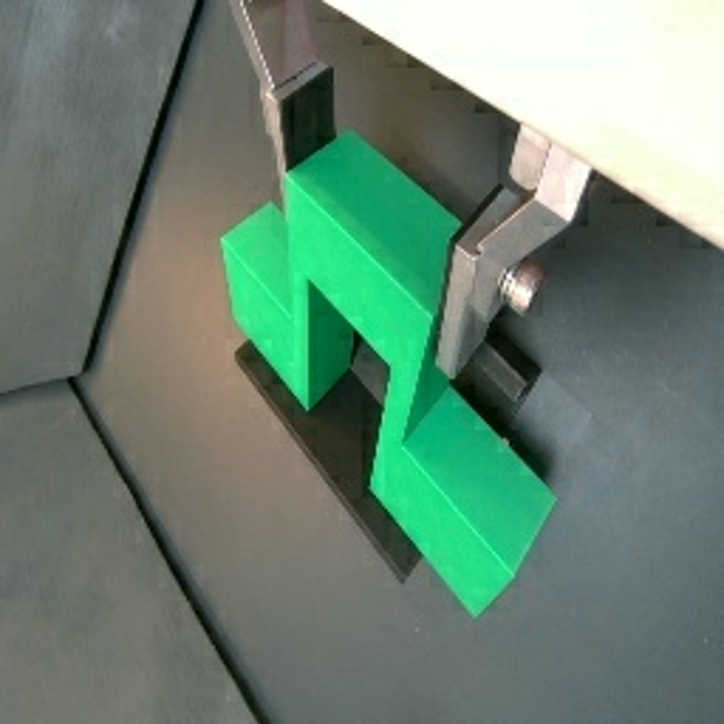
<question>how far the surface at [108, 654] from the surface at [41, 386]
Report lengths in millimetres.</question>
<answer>183 millimetres</answer>
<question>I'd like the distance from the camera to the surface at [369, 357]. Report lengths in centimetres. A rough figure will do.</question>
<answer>23 centimetres</answer>
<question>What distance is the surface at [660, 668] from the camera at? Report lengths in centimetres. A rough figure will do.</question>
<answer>18 centimetres</answer>
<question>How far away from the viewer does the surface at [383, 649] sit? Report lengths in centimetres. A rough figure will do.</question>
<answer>24 centimetres</answer>
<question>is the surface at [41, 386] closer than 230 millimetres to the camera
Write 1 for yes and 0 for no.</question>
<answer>0</answer>
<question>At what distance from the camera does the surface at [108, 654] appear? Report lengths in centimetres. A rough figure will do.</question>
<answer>29 centimetres</answer>
